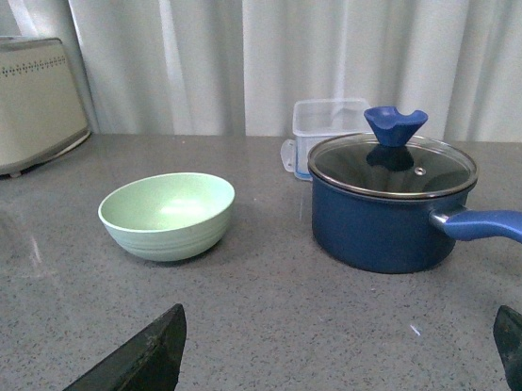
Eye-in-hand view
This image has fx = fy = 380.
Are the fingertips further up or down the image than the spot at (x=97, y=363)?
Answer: up
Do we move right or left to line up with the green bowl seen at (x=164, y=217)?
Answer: left
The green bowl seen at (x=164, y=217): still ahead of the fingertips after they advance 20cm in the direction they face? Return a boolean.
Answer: true
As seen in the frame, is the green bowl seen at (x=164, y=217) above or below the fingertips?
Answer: above
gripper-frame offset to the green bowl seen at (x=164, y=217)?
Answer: left by 17.1cm, down by 13.7cm and forward by 31.3cm
